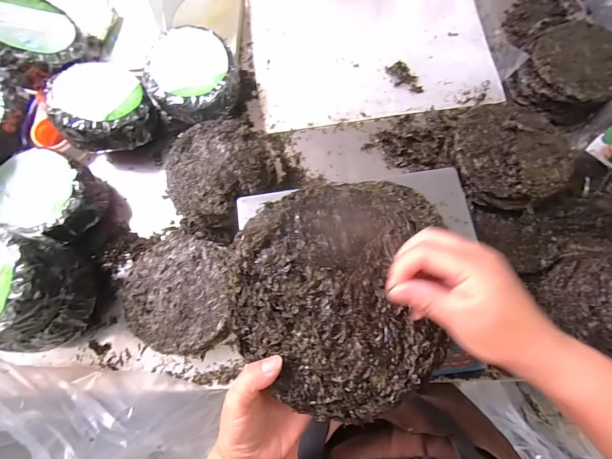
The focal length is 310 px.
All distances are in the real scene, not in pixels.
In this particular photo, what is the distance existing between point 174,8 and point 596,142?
0.918m

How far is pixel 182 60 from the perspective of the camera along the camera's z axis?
0.644 meters

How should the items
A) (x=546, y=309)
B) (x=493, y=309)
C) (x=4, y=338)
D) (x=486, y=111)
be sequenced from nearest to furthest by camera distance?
1. (x=493, y=309)
2. (x=4, y=338)
3. (x=546, y=309)
4. (x=486, y=111)

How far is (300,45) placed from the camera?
29.85 inches

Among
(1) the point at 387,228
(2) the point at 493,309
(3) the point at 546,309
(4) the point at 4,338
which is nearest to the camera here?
(2) the point at 493,309

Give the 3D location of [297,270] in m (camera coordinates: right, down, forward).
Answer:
(-0.008, 0.036, 0.269)

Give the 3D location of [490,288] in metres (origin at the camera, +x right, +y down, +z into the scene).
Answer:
(0.124, 0.039, 0.207)

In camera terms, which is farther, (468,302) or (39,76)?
(39,76)

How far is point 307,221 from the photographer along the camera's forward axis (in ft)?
0.930

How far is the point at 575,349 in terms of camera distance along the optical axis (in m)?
0.205

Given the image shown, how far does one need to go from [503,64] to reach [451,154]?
0.295 metres

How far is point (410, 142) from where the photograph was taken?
673mm

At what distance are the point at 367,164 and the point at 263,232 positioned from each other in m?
0.469

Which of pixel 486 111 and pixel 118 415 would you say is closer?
pixel 118 415

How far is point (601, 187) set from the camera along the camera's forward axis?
2.069 ft

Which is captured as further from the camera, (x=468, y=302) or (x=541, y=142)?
(x=541, y=142)

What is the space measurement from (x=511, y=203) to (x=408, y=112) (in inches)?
11.39

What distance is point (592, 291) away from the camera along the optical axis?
18.88 inches

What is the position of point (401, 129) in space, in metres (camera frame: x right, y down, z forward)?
(0.214, -0.226, 0.692)

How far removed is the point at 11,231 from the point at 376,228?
543mm

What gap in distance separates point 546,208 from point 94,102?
94.2 centimetres

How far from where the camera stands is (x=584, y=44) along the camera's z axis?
63.9 centimetres

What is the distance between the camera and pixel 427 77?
71.3 centimetres
